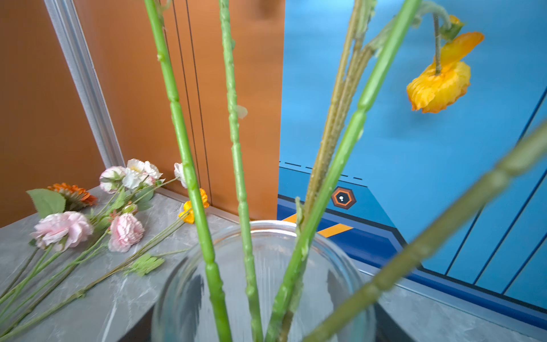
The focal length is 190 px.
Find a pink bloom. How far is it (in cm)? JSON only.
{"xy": [63, 229], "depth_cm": 34.9}
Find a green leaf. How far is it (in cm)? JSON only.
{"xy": [147, 262], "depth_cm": 35.7}
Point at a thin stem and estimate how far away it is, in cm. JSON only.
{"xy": [437, 62], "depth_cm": 22.9}
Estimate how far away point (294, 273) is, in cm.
7.0
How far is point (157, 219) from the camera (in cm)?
47.4
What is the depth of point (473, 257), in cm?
30.9
